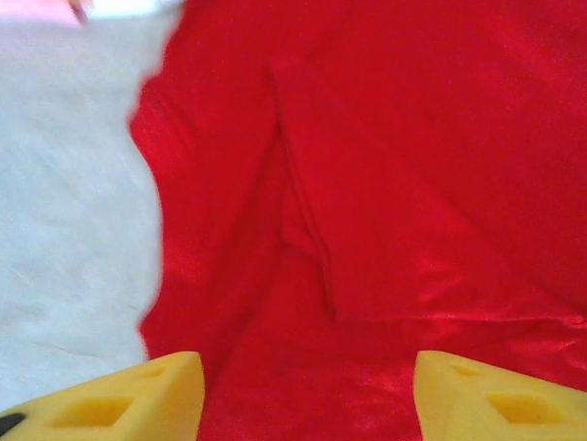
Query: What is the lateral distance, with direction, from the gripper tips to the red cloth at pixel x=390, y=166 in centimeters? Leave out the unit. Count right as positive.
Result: 5.2
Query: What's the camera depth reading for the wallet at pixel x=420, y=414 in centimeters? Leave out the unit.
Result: not found
